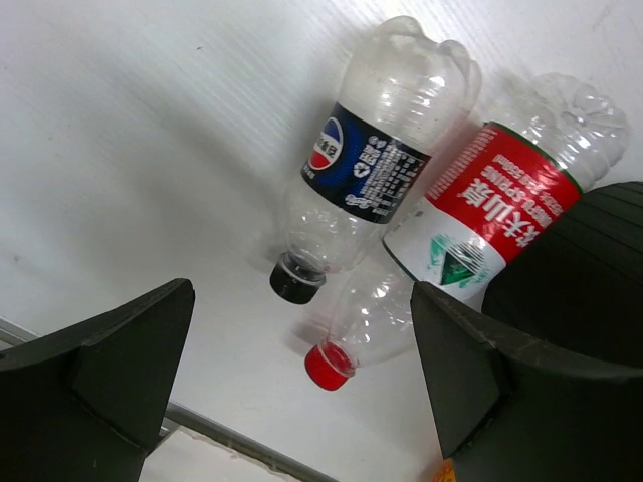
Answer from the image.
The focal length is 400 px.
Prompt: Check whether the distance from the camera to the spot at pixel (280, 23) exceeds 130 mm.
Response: yes

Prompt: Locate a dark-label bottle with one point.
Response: (367, 171)

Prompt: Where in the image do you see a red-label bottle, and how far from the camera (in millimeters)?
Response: (482, 216), 199 mm

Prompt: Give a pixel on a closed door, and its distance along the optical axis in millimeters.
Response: not in the image

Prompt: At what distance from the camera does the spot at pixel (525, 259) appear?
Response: approx. 268 mm

